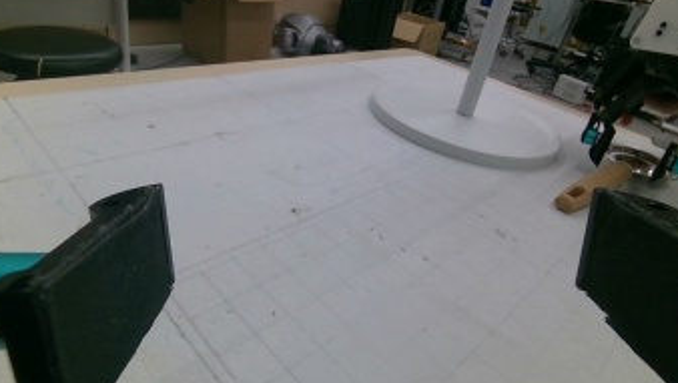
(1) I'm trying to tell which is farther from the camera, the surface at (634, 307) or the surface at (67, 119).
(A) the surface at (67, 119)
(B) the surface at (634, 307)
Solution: (A)
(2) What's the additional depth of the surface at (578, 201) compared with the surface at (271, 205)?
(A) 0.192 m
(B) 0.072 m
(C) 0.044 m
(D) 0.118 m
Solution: (B)
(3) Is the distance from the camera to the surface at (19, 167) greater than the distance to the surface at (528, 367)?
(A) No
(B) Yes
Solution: (B)
